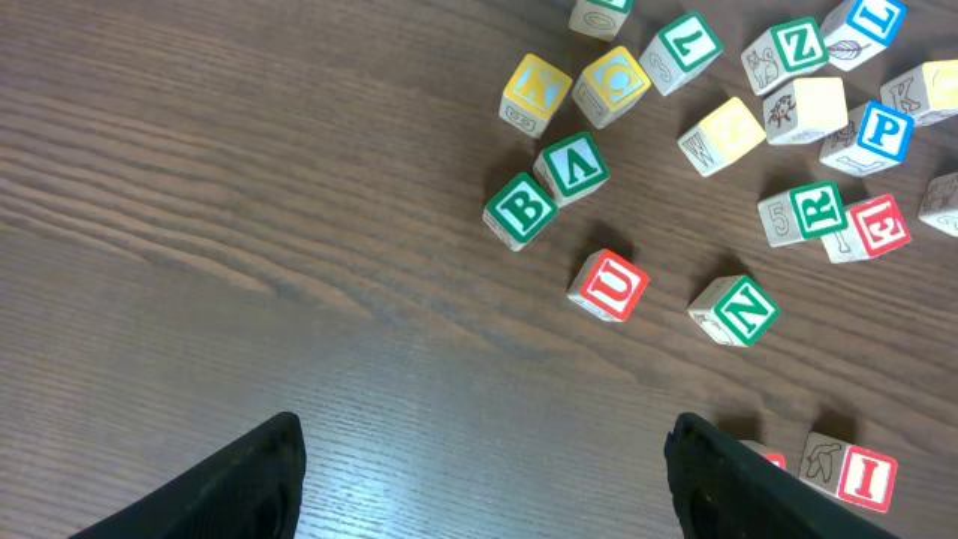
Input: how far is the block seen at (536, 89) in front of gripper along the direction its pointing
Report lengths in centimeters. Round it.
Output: approximately 22cm
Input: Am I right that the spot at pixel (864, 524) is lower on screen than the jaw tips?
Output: yes
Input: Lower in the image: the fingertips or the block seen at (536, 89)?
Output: the fingertips
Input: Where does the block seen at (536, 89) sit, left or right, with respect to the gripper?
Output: right
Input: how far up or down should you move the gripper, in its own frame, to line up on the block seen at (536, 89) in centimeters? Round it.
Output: up 4cm
